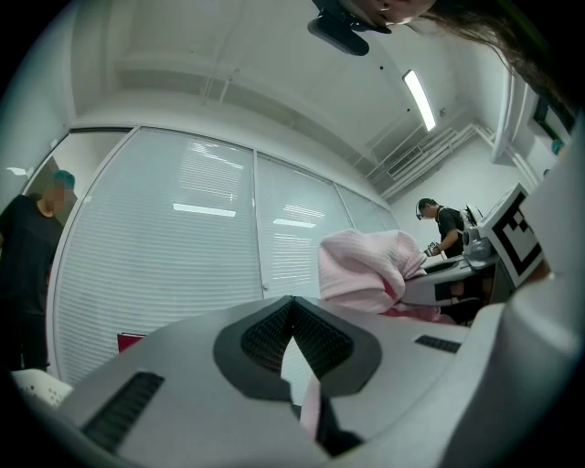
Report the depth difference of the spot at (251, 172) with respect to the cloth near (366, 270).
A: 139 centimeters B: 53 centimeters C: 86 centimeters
C: 86 centimeters

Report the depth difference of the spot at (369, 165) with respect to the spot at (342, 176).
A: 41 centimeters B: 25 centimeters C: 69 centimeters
C: 69 centimeters

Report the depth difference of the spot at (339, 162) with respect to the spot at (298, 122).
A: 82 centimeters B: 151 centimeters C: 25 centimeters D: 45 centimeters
D: 45 centimeters

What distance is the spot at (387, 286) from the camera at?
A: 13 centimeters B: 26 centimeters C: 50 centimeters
A: 13 centimeters

